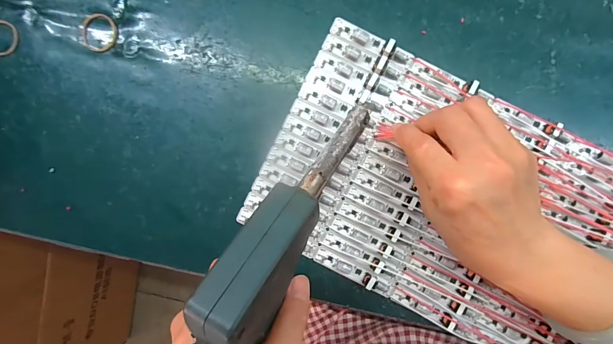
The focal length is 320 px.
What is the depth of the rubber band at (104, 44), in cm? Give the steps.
Edges: (99, 13), (99, 53)
Actual size: about 3.4 cm
Size in the image = 53 - 13 = 40 px
Depth = focal length * actual size / size in the image = 320 * 3.4 / 40 = 27.2 cm
